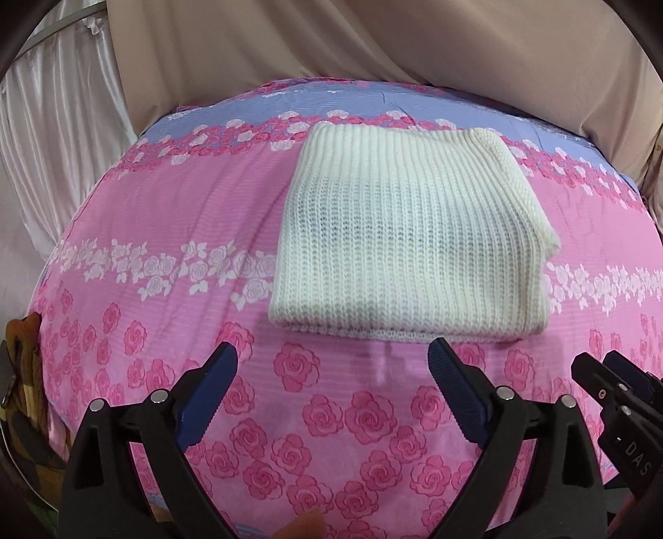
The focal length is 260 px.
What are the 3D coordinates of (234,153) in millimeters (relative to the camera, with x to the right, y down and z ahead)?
(-147, -174, 331)

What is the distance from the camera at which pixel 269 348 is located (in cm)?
19.0

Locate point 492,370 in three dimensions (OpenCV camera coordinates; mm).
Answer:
(132, 82, 168)

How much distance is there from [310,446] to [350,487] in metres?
0.04

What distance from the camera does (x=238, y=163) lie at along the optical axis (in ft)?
1.03

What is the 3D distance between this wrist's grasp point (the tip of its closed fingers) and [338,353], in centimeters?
6.3

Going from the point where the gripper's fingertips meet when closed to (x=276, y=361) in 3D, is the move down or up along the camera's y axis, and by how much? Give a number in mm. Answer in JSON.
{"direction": "down", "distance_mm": 35}

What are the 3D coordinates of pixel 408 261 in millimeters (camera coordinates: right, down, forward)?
(53, -6, 173)

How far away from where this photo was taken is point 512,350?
17.3 cm

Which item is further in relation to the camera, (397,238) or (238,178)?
(238,178)

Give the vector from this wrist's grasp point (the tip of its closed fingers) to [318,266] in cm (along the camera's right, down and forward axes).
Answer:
(-0.9, -3.7, 4.4)

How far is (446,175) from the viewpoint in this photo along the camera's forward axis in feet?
0.62

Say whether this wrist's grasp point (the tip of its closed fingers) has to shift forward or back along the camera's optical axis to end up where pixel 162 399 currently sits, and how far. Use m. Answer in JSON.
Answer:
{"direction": "back", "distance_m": 0.068}

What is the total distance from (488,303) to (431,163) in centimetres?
12.8

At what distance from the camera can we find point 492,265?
15.8 centimetres

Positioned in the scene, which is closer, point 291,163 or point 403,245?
point 403,245

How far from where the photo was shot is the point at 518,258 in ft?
0.49

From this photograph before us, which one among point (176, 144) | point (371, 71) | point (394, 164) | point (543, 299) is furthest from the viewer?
point (371, 71)

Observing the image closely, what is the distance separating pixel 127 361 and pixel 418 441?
27.0 cm

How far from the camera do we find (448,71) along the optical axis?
0.40 m

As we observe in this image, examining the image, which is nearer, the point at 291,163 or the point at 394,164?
the point at 394,164

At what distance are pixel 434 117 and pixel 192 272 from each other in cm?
44.6

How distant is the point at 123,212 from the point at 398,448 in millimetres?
460

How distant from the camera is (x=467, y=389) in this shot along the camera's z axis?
73 millimetres

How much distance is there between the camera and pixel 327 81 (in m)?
0.50

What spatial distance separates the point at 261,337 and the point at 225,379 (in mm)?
101

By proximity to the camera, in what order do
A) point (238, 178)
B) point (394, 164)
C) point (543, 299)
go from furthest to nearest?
point (238, 178), point (394, 164), point (543, 299)
